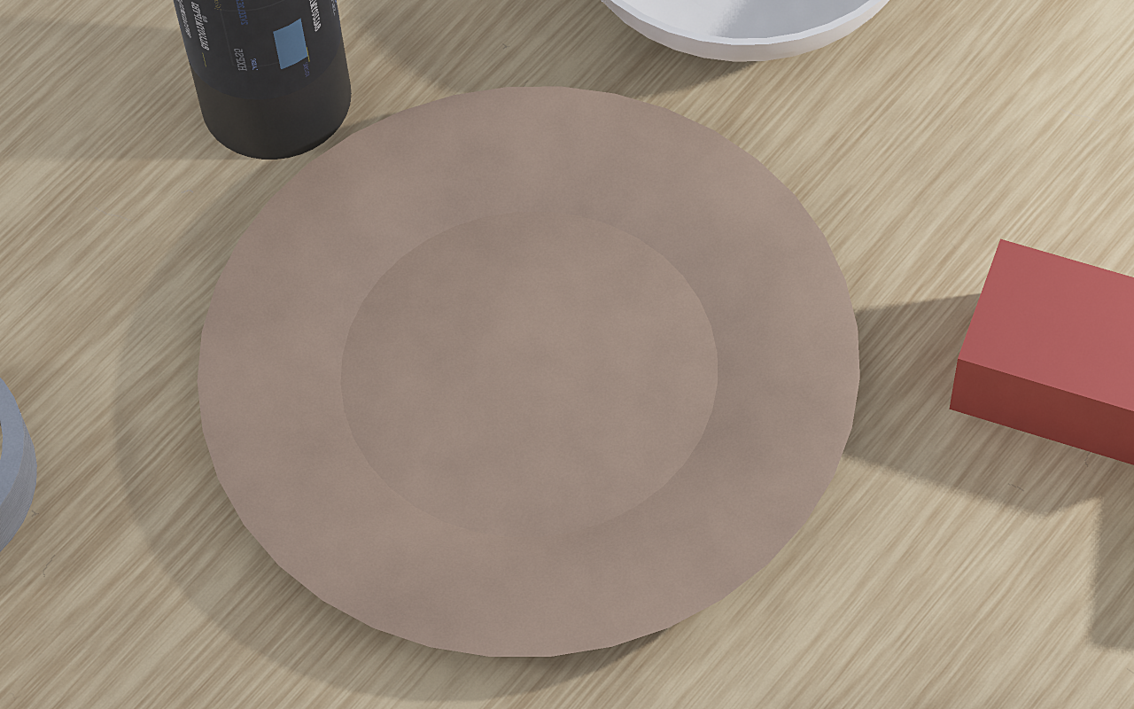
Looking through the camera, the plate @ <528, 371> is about 1031 mm away.
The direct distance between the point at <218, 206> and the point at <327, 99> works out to 59 mm.
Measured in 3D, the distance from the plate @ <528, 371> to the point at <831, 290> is 116 mm.
